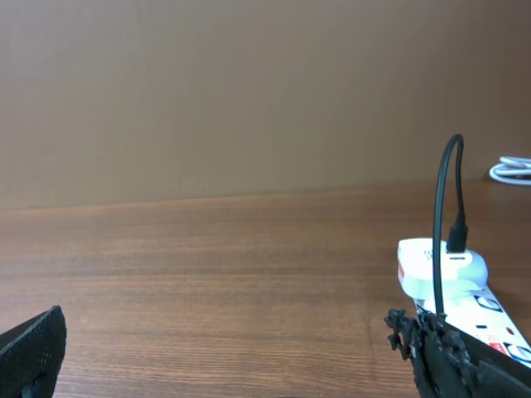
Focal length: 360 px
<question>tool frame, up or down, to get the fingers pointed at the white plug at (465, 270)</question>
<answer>down</answer>
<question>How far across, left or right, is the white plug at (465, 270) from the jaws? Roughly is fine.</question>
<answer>right 0.20 m</answer>
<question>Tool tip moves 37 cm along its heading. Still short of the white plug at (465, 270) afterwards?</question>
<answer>no</answer>
